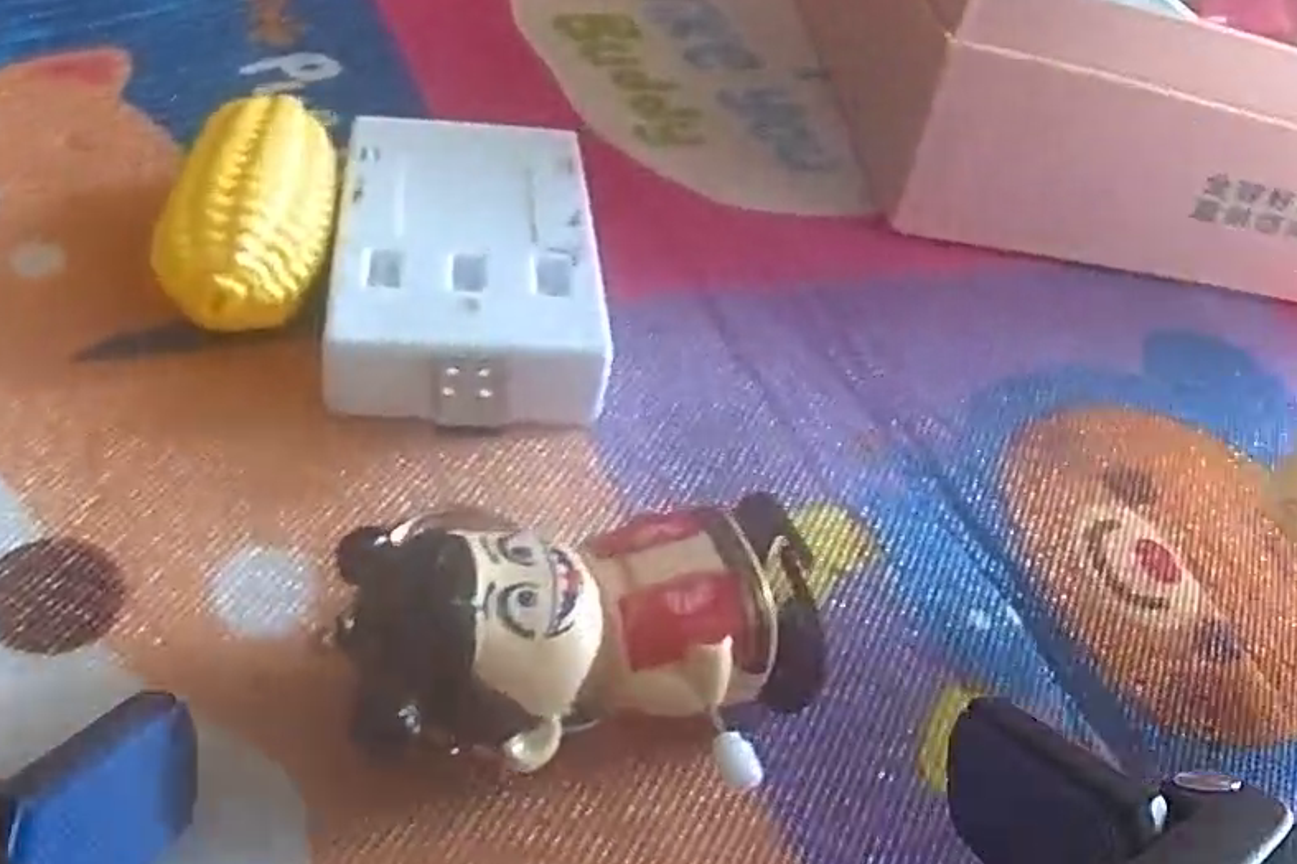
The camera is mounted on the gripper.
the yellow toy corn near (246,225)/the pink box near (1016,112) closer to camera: the yellow toy corn
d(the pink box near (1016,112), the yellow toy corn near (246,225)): 167mm
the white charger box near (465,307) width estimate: 49mm
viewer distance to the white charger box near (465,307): 210mm
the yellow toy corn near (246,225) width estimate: 30mm
